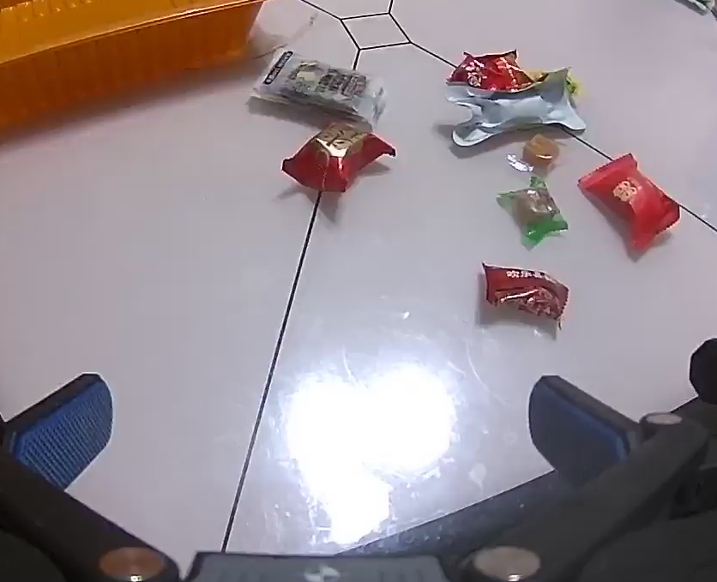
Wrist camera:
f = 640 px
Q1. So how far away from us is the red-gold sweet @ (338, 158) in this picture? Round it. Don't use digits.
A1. Fourteen inches

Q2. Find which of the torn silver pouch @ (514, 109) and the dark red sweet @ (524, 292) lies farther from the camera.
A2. The torn silver pouch

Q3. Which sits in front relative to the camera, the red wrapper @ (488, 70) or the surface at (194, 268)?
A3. The surface at (194, 268)

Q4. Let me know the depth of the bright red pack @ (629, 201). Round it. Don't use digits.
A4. Fifteen inches

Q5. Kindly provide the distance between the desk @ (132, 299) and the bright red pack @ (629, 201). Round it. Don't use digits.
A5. Twelve inches

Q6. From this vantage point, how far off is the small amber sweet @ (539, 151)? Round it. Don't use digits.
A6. Sixteen inches

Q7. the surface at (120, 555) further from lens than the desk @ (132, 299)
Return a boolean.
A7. False

